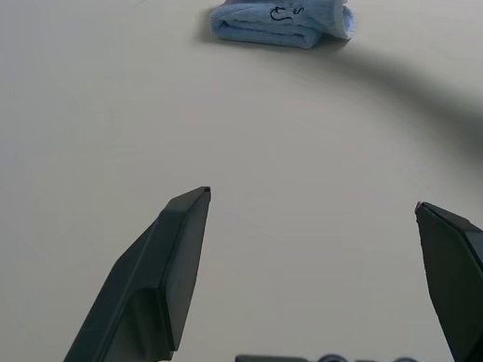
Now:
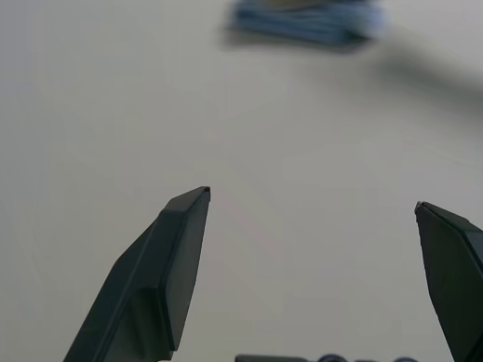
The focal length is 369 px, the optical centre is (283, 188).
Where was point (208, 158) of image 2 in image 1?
[193, 164]
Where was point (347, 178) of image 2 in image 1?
[327, 175]
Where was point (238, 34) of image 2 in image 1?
[214, 43]
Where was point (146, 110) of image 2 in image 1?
[129, 121]
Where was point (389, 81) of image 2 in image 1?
[363, 81]
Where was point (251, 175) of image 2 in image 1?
[235, 178]
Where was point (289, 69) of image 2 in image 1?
[267, 74]
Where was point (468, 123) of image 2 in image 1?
[439, 117]
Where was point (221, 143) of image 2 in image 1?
[204, 149]
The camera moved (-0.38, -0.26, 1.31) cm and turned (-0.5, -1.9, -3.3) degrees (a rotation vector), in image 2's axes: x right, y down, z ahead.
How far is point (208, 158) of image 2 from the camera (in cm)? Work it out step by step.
Same point in image 1: (193, 164)
Lens distortion: small
With the camera's turn undone = (193, 164) rotated by (0.5, 1.9, 3.3) degrees = (207, 156)
Disparity in y = 156 − 158 = -2 px, too small to triangulate
Depth ≈ 31.5 cm
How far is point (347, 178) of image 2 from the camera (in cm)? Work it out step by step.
Same point in image 1: (327, 175)
Lens distortion: small
With the camera's turn undone = (327, 175) rotated by (0.5, 1.9, 3.3) degrees = (340, 175)
Disparity in x = 340 − 347 = -7 px, too small to triangulate
Depth ≈ 30.0 cm
